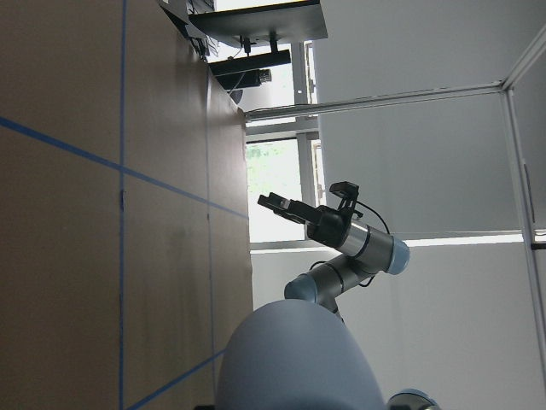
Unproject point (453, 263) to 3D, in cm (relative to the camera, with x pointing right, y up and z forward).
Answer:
(106.3, -33.5, 233.3)

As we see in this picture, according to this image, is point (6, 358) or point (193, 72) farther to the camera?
point (193, 72)

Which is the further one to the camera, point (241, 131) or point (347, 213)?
point (241, 131)

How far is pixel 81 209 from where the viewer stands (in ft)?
1.89

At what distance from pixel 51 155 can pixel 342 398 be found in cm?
51.8

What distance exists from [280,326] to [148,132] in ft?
2.24

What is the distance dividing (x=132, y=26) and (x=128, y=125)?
0.647 ft

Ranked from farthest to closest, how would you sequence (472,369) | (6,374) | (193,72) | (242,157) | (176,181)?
1. (472,369)
2. (242,157)
3. (193,72)
4. (176,181)
5. (6,374)

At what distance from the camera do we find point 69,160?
0.56m

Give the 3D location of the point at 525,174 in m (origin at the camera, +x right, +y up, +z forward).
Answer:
(0.810, 0.103, 1.266)

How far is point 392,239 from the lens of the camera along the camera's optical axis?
0.84 m

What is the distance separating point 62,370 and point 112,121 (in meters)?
0.39

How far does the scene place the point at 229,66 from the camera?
1229 millimetres

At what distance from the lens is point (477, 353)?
227.1 centimetres

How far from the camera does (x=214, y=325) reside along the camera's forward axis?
105.4 centimetres

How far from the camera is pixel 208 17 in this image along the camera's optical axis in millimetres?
963

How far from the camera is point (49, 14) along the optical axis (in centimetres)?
53.5

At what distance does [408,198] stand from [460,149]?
425mm

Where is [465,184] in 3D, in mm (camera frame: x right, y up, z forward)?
(1150, 135, 2368)

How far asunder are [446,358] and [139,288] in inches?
84.67

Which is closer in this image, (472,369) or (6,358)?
(6,358)

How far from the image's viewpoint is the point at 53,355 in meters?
0.50

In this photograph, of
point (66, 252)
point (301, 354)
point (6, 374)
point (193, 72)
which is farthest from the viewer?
point (193, 72)
